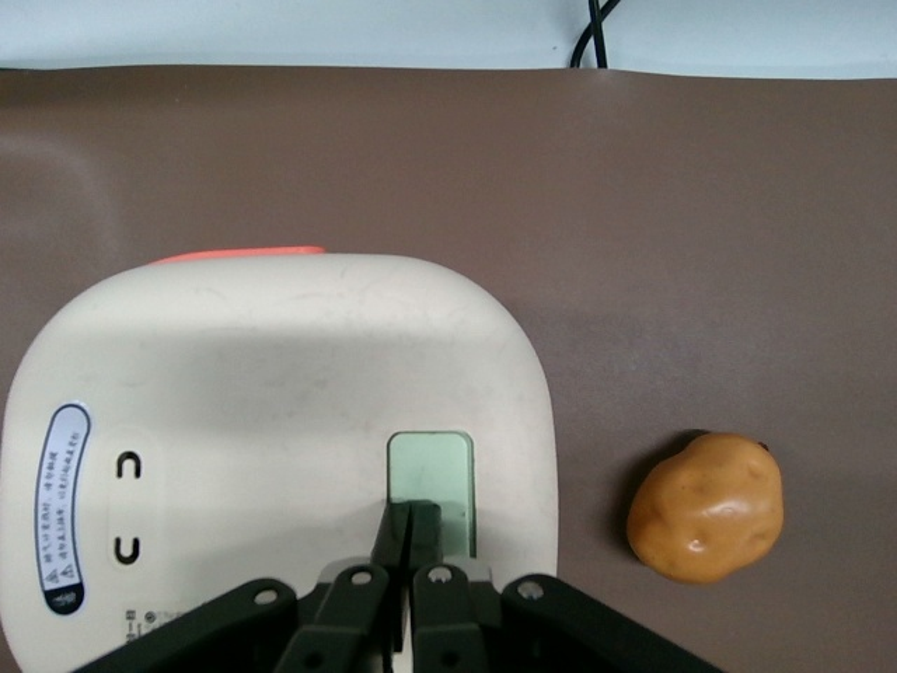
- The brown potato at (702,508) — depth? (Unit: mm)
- 279 mm from the camera.
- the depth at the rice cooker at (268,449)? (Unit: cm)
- The rice cooker at (268,449) sits about 16.1 cm away.
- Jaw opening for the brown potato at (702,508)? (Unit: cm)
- I'd put it at 8.8 cm.
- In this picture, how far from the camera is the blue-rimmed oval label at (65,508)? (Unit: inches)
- Roughly 6.5 in from the viewpoint.
